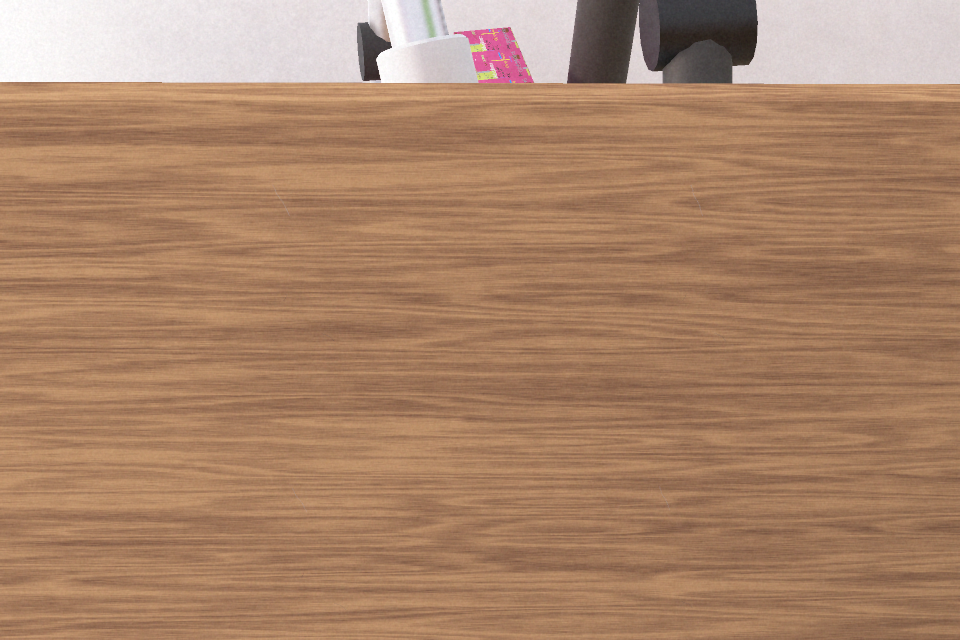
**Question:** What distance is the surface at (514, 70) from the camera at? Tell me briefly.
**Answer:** 1.83 m from the camera.

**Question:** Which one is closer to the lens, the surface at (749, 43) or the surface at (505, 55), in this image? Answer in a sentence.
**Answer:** The surface at (749, 43) is nearer the lens.

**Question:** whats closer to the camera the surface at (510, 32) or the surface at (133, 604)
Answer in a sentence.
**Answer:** The surface at (133, 604) is nearer.

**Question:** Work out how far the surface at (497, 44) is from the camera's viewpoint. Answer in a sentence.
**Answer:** It's roughly 1.86 m from the lens.

